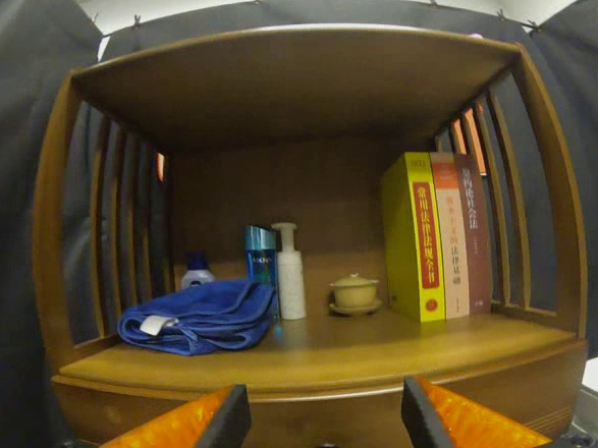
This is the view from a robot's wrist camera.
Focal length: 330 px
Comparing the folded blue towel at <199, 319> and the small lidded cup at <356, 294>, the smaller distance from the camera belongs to the folded blue towel.
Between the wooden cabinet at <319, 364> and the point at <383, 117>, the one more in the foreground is the wooden cabinet at <319, 364>.
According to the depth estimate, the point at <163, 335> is 14.4 inches from the camera.
